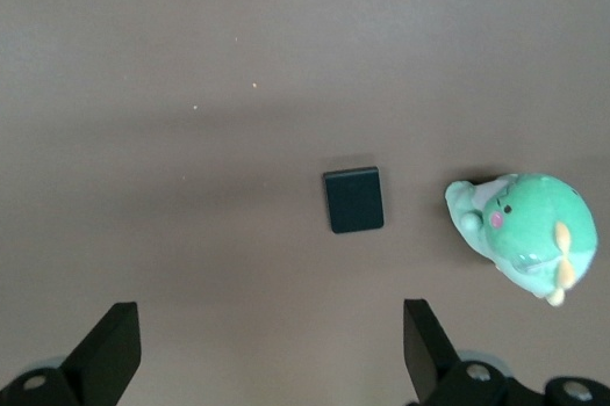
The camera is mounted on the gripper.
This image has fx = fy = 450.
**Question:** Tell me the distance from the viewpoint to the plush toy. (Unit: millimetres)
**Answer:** 427mm.

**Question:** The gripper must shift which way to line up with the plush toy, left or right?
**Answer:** Right.

